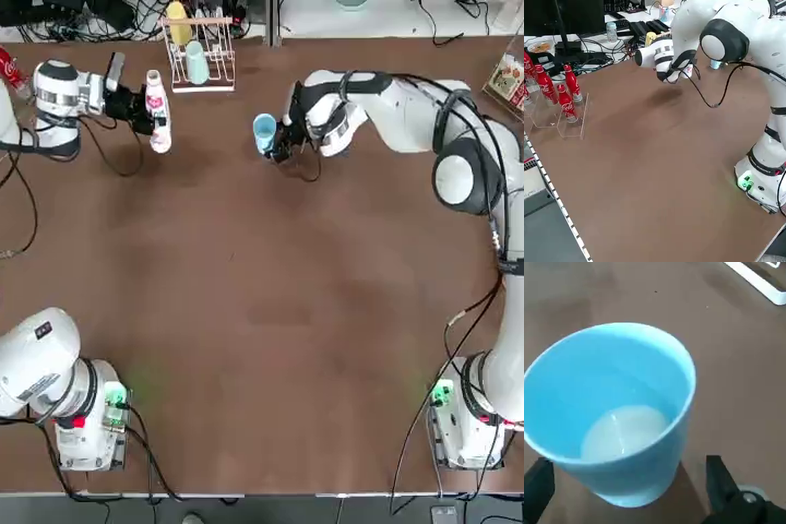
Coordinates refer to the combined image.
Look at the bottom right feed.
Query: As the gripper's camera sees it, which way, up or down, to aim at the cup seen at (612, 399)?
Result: Move up in the image.
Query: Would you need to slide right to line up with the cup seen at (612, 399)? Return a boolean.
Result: false
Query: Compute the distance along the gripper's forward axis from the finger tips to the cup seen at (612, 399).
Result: About 0.5 inches, forward only.
